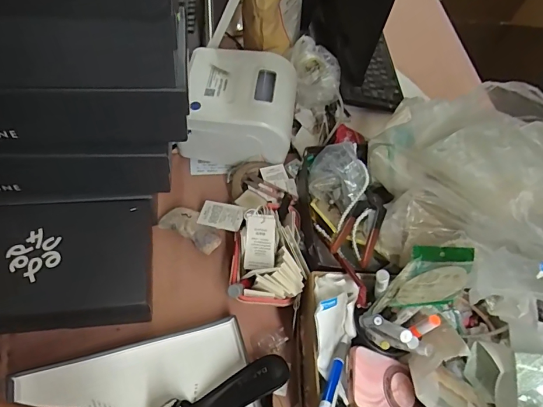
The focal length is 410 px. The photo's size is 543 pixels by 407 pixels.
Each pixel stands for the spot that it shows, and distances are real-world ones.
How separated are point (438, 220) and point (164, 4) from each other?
0.43 metres

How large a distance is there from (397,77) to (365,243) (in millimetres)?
481

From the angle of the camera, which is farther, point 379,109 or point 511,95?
point 379,109

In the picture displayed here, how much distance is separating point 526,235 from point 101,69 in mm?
537

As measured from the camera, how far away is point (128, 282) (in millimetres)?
531

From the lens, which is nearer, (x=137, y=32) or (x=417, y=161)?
(x=137, y=32)

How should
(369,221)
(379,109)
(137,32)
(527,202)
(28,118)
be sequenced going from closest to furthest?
(137,32)
(28,118)
(527,202)
(369,221)
(379,109)

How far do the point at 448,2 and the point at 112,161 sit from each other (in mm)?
1753

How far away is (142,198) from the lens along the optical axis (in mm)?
597

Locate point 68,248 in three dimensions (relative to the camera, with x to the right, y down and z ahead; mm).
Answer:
(-276, 62, 541)

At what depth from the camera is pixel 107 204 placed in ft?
1.91

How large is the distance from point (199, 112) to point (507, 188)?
446 mm

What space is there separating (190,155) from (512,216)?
505 millimetres

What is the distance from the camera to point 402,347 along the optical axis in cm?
51.5

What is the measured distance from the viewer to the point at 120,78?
44.4 centimetres

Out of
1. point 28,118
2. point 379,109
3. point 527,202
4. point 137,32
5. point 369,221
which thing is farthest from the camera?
point 379,109

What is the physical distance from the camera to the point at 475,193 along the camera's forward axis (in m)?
0.57

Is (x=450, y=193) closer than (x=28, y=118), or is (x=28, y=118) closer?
(x=28, y=118)

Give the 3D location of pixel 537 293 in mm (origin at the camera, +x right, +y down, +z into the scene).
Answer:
(293, 99, 480)

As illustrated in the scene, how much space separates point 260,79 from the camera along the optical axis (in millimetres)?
706

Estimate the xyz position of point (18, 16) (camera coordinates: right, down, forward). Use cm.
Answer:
(-23.2, -17.2, 36.2)

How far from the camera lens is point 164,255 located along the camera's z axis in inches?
25.70

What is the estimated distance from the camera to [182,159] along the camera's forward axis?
76.3 cm
